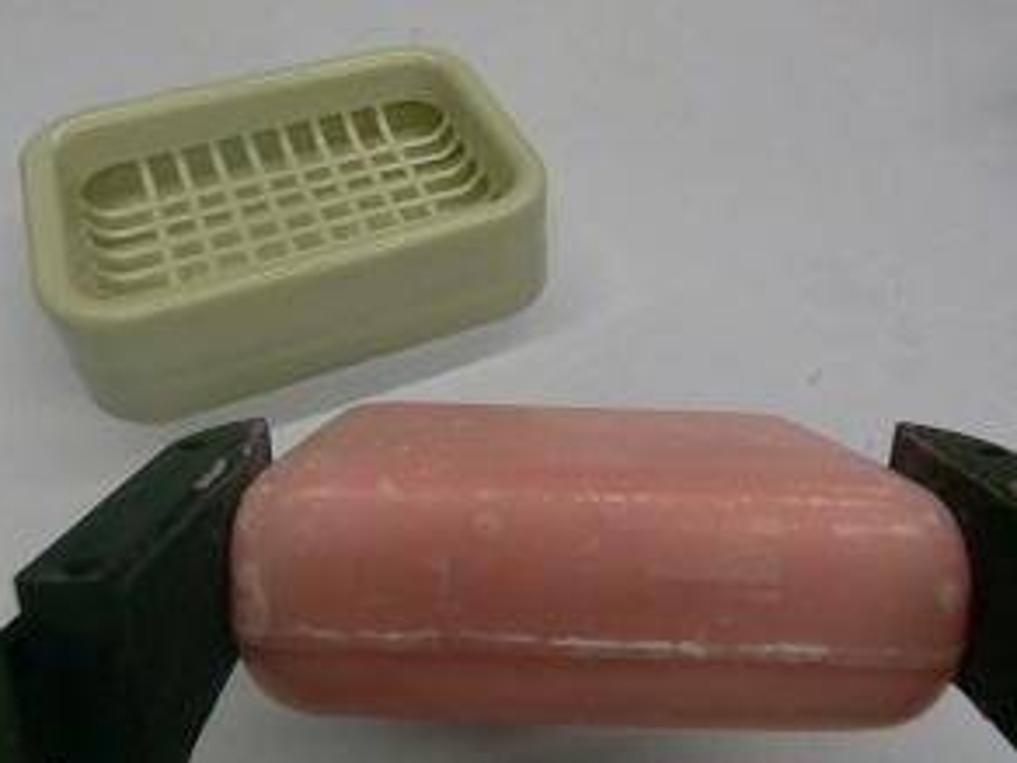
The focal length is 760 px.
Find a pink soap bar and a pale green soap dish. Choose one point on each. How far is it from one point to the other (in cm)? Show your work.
Pink soap bar: pixel (513, 566), depth ~ 7.2 cm
Pale green soap dish: pixel (283, 217), depth ~ 20.0 cm
Gap across the image ~ 9.0 cm
Depth gap = 20.0 - 7.2 = 12.8 cm
Distance = sqrt(gap across the image**2 + depth gap**2) = sqrt(9.0**2 + 12.8**2) = 15.6 cm
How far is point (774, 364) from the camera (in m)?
0.20
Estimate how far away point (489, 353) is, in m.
0.20
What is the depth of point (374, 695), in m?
0.08
